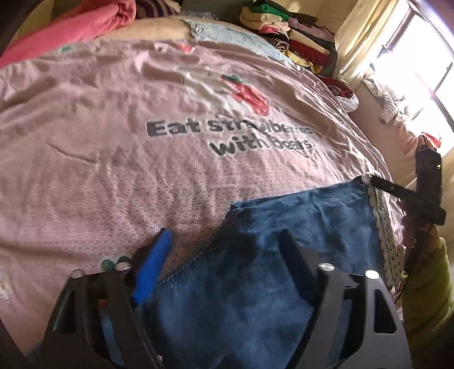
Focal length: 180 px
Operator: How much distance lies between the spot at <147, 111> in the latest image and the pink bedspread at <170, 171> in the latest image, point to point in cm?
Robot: 8.1 centimetres
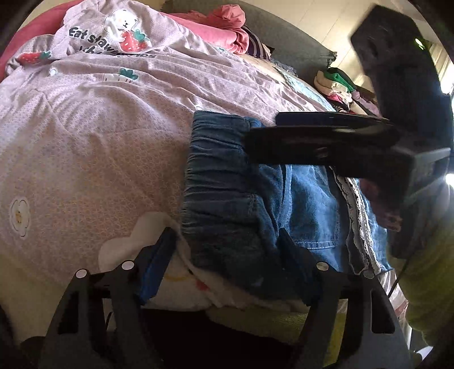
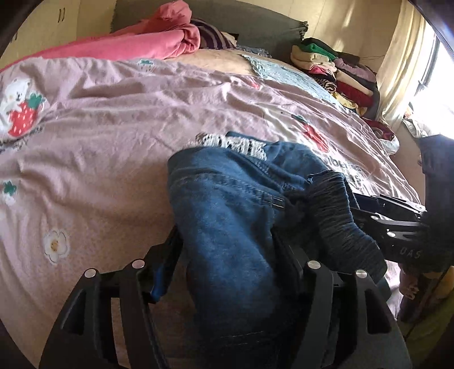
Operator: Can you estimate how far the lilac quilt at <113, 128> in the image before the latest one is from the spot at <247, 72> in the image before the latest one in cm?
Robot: 42.0 centimetres
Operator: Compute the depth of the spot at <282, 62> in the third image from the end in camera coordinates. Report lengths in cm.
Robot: 47.4 centimetres
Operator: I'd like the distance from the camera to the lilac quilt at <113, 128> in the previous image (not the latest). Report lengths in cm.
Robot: 12.4 centimetres
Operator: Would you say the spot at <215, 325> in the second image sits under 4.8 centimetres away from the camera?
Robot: no
